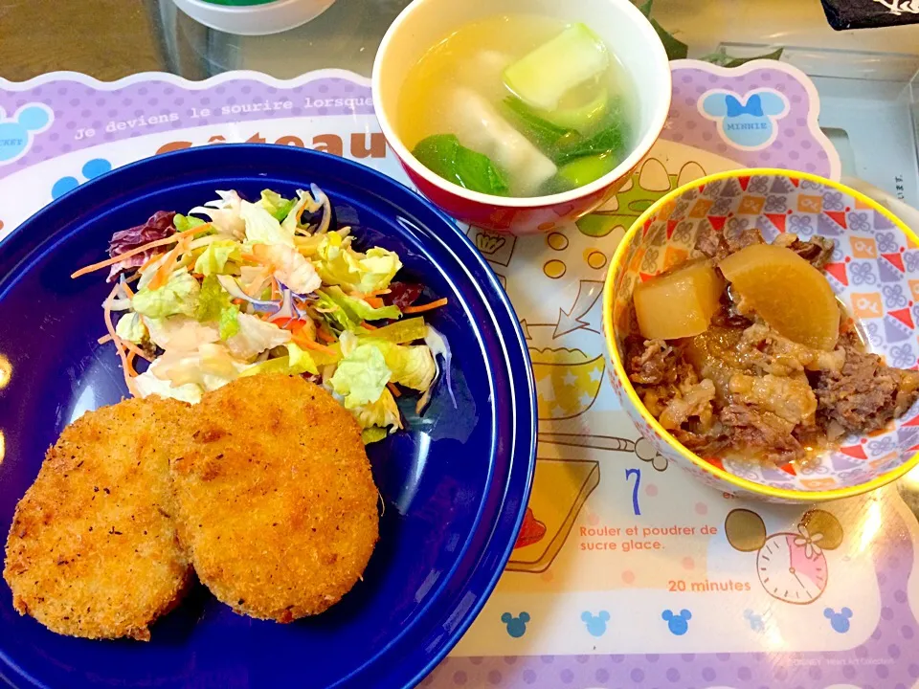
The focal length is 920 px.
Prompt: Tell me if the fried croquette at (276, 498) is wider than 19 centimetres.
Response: no

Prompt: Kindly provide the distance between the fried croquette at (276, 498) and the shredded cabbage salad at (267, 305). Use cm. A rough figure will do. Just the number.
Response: 8

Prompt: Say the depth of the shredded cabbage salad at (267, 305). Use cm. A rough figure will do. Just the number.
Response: 38

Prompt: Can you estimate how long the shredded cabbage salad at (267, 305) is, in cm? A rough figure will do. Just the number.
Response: 15

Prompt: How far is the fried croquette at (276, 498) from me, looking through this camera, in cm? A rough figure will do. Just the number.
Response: 33

